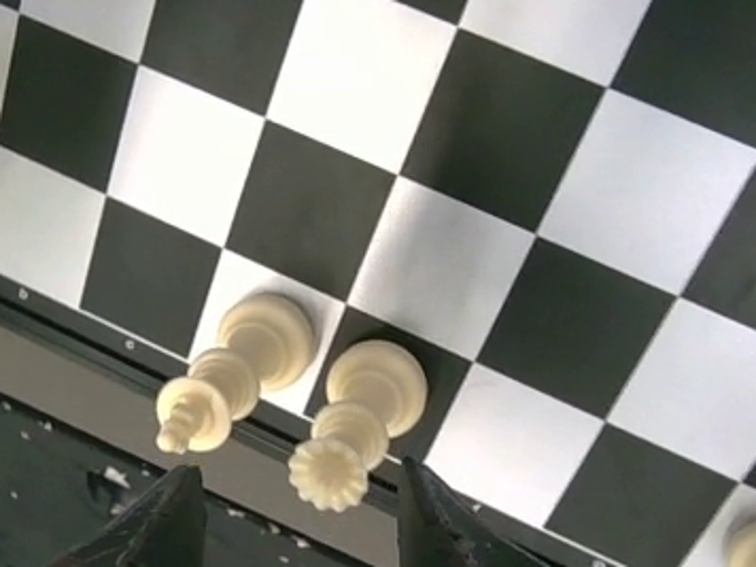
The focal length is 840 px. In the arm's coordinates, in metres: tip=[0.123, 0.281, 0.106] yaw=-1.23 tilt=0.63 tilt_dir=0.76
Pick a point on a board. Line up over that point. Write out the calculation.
Board: at (627, 136)
Going straight down, the gripper lands at: (348, 416)
Error right in the picture ≈ 0.053 m
Error up in the picture ≈ 0.057 m
Picture right, in the arm's axes = (cos(yaw), sin(yaw)) = (cos(-1.23), sin(-1.23)) = (0.334, -0.942)
Picture up, in the arm's axes = (-sin(yaw), cos(yaw)) = (0.942, 0.334)
Move = error right × picture right + error up × picture up = 0.053 × (0.334, -0.942) + 0.057 × (0.942, 0.334) = (0.071, -0.031) m
Goal = tip + move = (0.123, 0.281) + (0.071, -0.031) = (0.194, 0.250) m
Distance to move = √(0.071² + (-0.031)²) = 0.077 m
Lined up before the move (within 0.02 m)? 0.077 ≥ 0.02, so no
